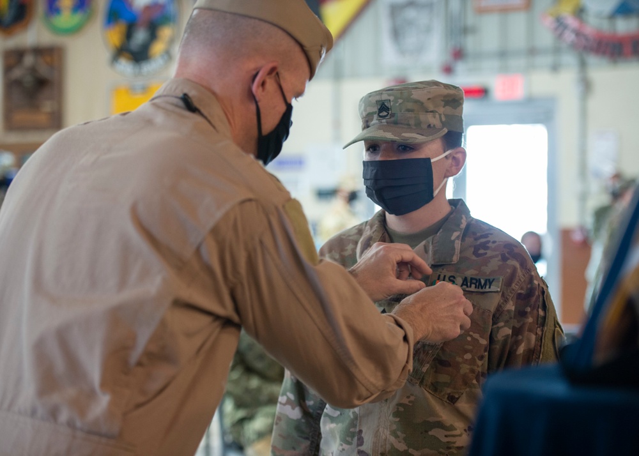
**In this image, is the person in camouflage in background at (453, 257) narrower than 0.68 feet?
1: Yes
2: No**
2

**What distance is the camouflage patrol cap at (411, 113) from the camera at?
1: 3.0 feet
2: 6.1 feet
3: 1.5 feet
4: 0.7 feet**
2

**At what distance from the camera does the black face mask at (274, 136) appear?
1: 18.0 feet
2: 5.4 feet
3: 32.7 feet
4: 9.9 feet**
2

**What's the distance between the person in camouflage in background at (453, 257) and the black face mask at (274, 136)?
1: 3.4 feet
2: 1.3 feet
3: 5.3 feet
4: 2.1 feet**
2

